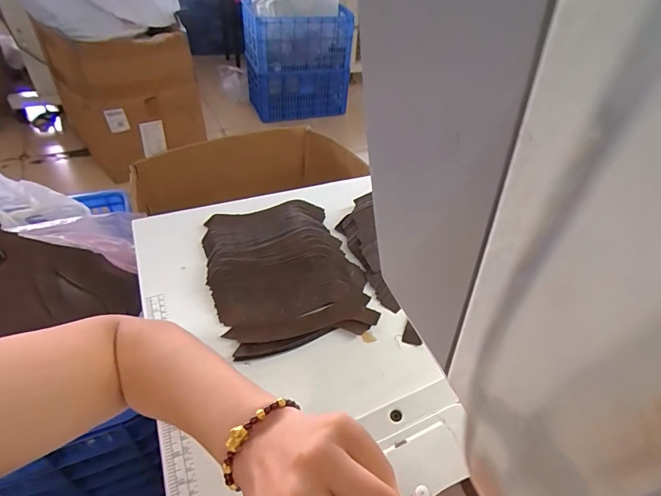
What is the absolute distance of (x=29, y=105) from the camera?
6.890 feet

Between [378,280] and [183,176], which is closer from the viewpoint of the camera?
[378,280]

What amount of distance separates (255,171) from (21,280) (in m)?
0.626

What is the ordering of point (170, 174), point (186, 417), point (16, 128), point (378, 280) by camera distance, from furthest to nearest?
point (16, 128)
point (170, 174)
point (378, 280)
point (186, 417)

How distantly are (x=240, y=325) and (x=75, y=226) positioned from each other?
0.445 m

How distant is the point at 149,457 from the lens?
70.0 cm

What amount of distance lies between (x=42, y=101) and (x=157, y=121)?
764mm

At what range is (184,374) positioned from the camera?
28.9 centimetres

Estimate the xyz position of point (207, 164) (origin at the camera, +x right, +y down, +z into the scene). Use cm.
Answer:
(-31.8, -21.4, 106.9)

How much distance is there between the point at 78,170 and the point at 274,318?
2051mm

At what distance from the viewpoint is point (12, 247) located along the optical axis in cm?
61.1

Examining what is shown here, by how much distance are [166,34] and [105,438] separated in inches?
61.42

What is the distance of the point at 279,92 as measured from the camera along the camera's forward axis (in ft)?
7.672

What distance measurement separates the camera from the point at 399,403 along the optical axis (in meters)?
0.419

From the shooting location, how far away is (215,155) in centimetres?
106.7

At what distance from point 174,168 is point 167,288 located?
60.2 cm

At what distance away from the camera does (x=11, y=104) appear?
2087 millimetres

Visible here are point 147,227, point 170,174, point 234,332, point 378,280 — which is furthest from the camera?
point 170,174

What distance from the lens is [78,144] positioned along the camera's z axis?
6.959 feet

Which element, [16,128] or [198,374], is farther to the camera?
[16,128]

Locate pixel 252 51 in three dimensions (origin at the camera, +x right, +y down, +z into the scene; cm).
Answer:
(-42.8, -108.1, 226.5)

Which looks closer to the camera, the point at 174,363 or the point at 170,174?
the point at 174,363

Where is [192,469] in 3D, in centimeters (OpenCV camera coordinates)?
(-12.6, 20.2, 37.8)
